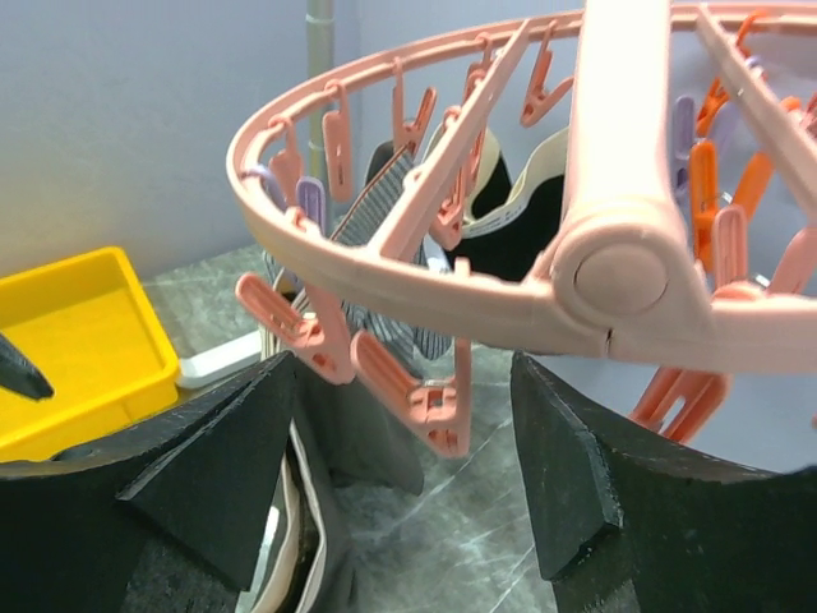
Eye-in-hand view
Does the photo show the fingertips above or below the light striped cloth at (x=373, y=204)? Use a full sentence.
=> The fingertips appear below the light striped cloth at (x=373, y=204) in the photo.
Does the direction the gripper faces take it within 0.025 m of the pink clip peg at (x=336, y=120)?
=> no
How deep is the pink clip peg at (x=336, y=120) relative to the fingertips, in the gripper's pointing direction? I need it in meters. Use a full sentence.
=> The fingertips would draw even with the pink clip peg at (x=336, y=120) after a forward move of 0.206 m.
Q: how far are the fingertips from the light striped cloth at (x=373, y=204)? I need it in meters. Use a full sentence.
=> Right now, the light striped cloth is 0.251 m from the gripper tips.
